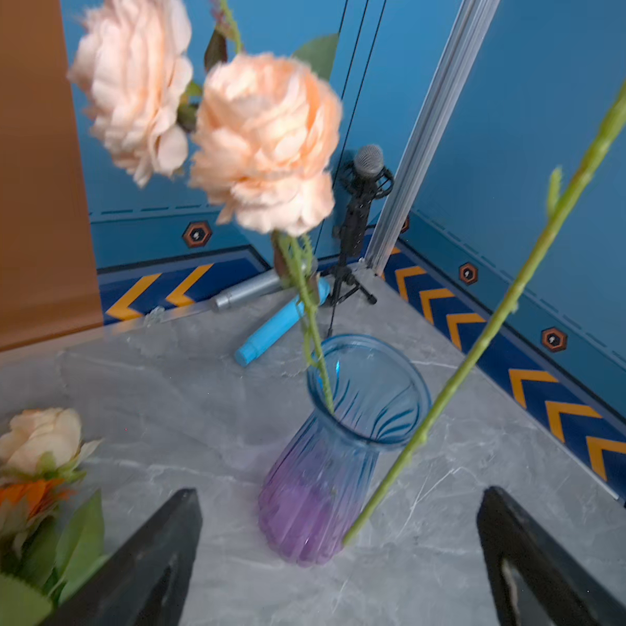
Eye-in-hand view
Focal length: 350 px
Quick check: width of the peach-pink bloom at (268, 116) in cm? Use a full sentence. The peach-pink bloom at (268, 116) measures 6.0 centimeters across.
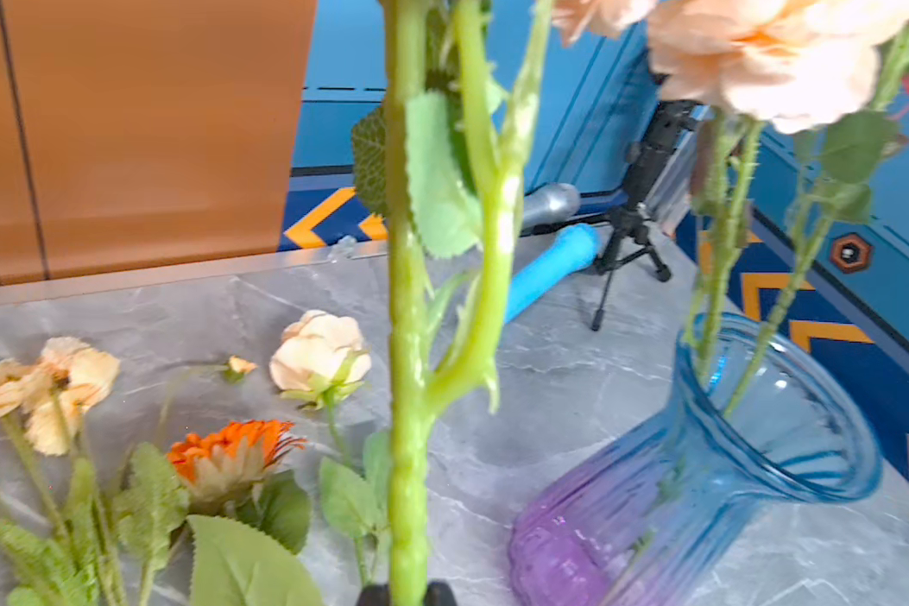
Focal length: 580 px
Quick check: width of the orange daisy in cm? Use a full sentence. The orange daisy measures 3.9 centimeters across.
